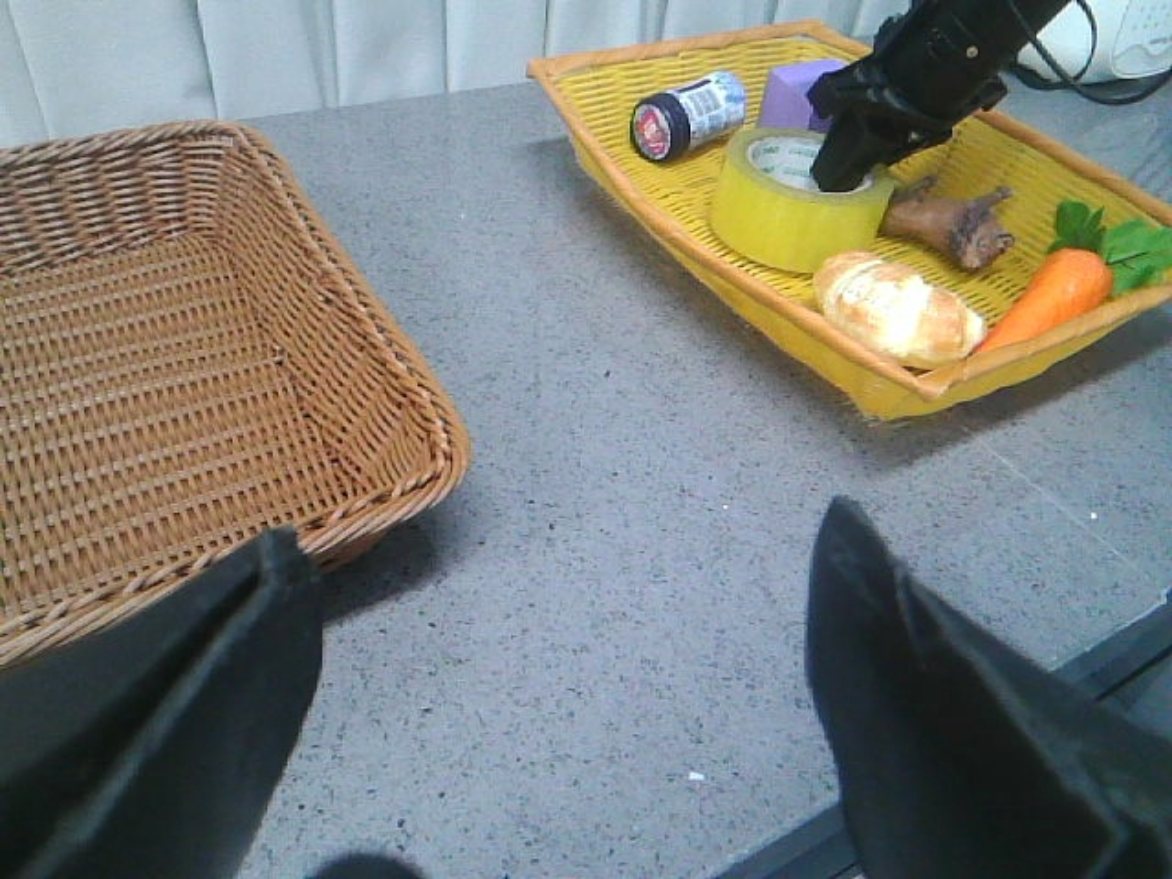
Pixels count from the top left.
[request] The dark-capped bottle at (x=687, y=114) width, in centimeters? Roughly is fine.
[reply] 4 cm.
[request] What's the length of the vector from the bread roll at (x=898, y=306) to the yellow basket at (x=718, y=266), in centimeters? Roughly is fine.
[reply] 10 cm.
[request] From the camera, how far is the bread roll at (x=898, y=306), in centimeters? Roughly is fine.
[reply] 47 cm.
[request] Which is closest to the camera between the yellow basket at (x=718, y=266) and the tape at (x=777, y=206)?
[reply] The yellow basket.
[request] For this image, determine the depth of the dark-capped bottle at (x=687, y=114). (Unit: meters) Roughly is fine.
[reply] 0.65 m.
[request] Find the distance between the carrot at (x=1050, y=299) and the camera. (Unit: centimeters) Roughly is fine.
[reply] 51 cm.
